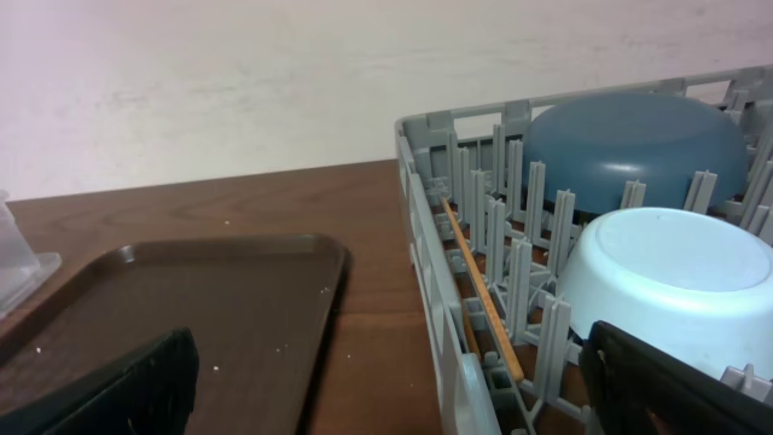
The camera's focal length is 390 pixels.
The distance from the fingertips to the wooden chopstick at (500, 336) is 20 cm.
